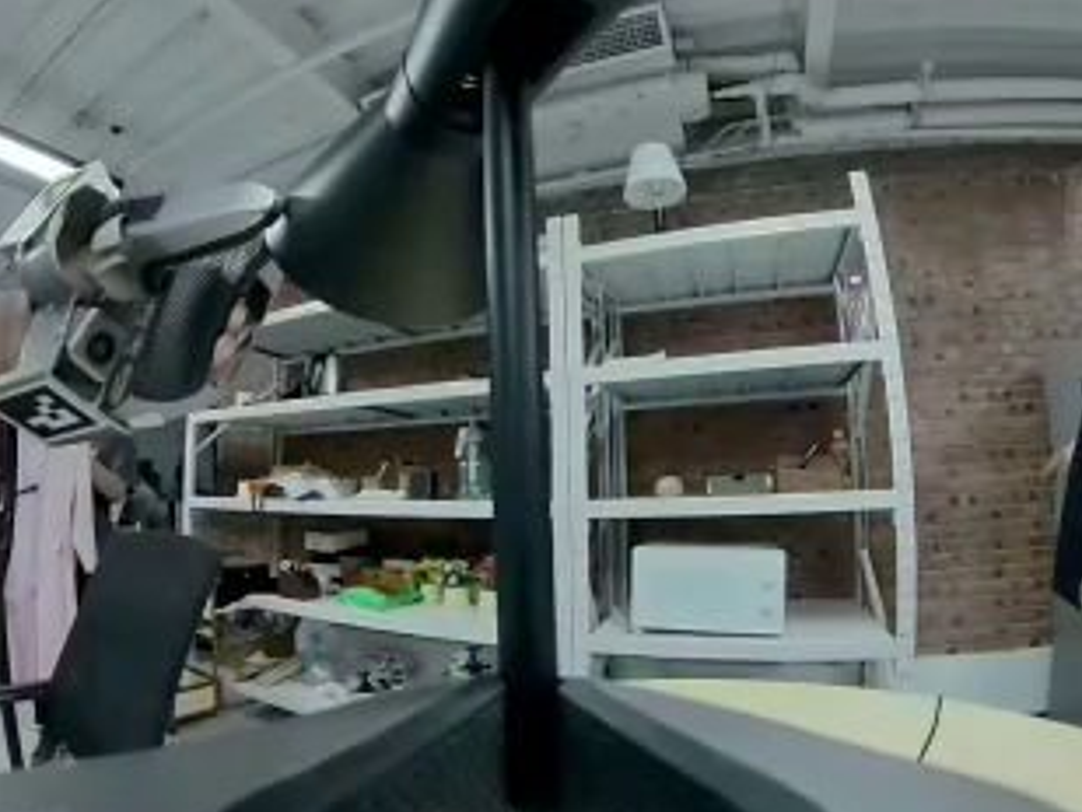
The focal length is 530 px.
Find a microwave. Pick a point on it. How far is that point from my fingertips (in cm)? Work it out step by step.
Where the fingertips would meet: pixel (505, 674), depth ≈ 10.7 cm
Microwave: pixel (702, 589), depth ≈ 141.4 cm
Ahead = object depth - fingertip depth = 141.4 - 10.7 = 130.7 cm
Right of the fingertips ≈ 46.8 cm
Down from the fingertips ≈ 40.6 cm
Distance = √(ahead² + right² + down²) = √(130.7² + 46.8² + 40.6²) = 144.6 cm
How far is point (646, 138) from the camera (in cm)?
203.3
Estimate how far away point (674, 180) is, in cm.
159.1
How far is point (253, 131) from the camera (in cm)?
222.8
